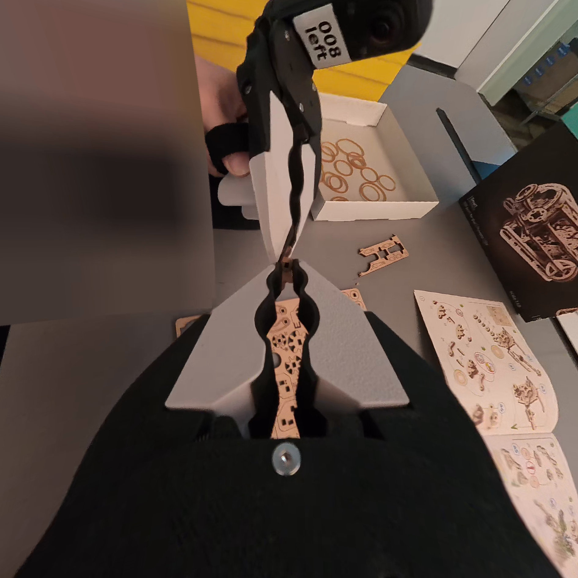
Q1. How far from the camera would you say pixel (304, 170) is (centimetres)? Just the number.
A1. 17.7

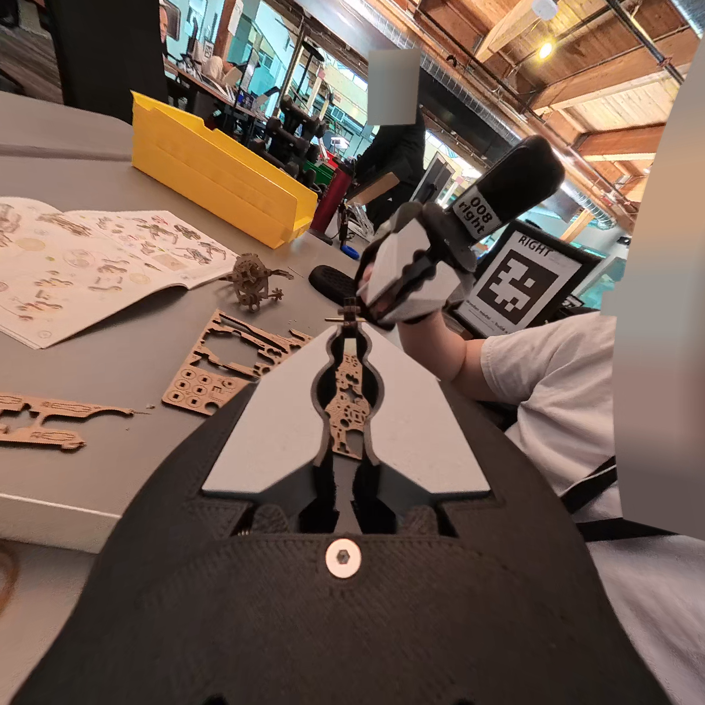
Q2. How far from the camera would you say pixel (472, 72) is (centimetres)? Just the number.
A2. 456.8

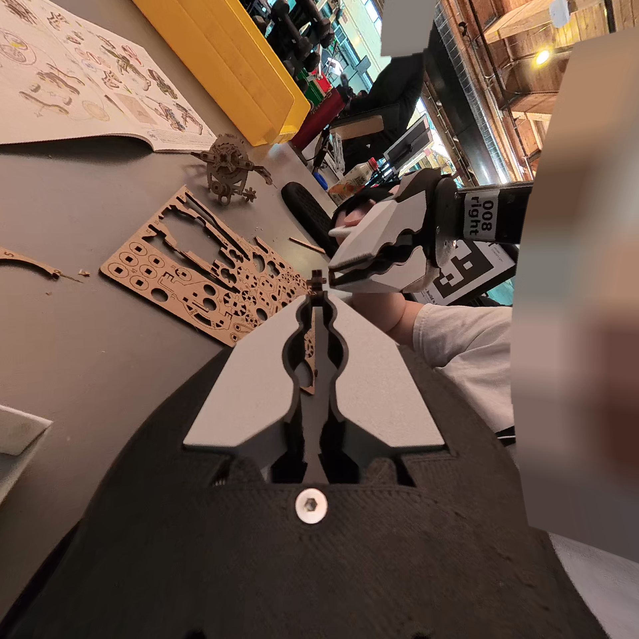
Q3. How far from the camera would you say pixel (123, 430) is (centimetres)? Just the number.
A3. 12.2

